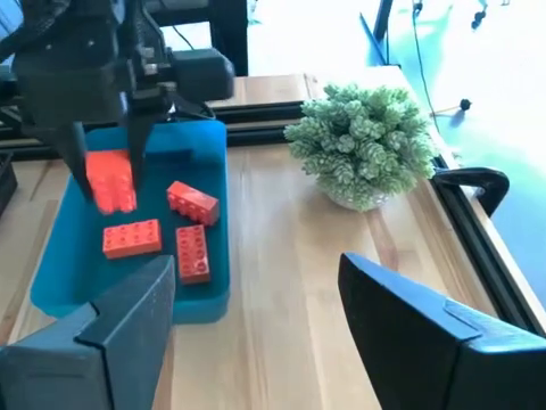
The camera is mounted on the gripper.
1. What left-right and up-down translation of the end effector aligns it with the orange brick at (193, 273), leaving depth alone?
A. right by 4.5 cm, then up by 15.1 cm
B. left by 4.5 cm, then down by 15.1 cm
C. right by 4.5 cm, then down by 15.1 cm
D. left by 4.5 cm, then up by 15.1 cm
B
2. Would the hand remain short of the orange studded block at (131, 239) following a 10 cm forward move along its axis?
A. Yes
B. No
A
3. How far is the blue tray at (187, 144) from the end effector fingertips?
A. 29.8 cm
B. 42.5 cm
B
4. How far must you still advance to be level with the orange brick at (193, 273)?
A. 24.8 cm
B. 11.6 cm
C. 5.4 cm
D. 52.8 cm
A
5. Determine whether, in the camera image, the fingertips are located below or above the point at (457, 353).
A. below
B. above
B
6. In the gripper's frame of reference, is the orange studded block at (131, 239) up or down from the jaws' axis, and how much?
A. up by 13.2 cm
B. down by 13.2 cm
B
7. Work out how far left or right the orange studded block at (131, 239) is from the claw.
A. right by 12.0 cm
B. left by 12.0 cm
B
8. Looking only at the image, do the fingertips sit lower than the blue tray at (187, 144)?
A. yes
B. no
A
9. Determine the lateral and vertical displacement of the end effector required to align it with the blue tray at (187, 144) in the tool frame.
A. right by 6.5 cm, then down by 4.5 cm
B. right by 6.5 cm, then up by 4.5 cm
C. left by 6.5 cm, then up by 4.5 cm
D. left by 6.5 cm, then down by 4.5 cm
D
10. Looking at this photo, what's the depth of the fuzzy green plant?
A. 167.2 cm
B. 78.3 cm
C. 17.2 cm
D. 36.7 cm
D
